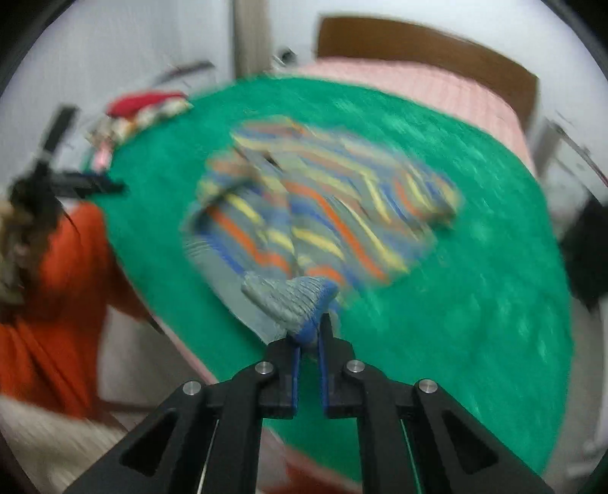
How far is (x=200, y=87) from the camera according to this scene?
1690 mm

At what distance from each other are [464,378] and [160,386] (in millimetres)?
997

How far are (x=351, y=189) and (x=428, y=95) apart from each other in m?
1.25

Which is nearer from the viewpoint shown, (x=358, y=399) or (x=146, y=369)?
(x=358, y=399)

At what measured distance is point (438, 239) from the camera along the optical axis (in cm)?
27.8

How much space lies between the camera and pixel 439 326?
0.675ft

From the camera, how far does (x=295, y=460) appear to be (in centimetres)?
13.7

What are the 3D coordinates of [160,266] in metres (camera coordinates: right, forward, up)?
(-0.178, 0.249, -0.008)

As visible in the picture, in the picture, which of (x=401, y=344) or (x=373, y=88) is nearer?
(x=401, y=344)

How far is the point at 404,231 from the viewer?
0.28 metres

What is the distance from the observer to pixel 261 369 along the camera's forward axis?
0.08 m

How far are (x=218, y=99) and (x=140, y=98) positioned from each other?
1.047 ft

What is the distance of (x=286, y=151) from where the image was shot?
38.6 centimetres

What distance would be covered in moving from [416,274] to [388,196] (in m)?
0.13

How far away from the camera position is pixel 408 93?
1005mm

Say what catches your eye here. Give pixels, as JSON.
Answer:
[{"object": "striped sweater", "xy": [323, 212]}]

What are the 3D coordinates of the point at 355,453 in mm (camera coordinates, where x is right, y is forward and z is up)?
(41, 139, -158)
